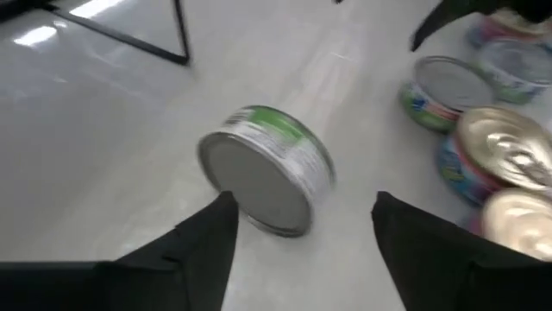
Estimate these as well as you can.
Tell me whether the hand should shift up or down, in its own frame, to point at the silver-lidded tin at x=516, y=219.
down
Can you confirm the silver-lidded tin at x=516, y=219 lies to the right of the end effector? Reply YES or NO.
YES
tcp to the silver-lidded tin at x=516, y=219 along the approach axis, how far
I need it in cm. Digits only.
6.8
